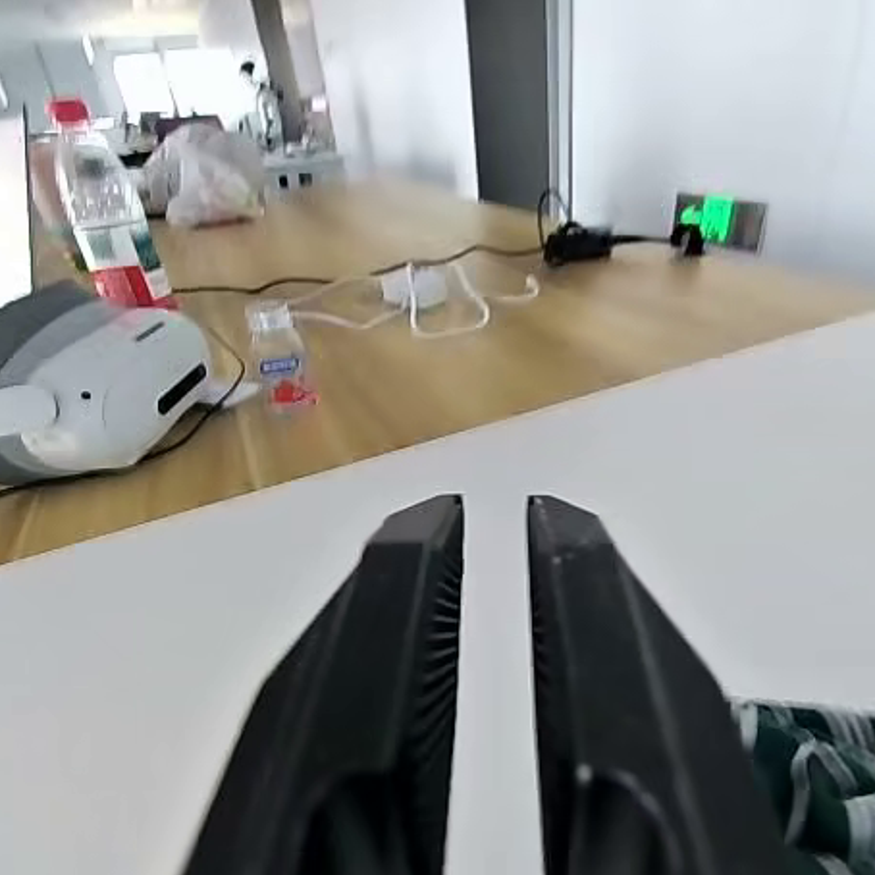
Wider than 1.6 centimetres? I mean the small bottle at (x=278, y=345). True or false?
true
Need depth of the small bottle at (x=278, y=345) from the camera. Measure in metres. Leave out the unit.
0.425
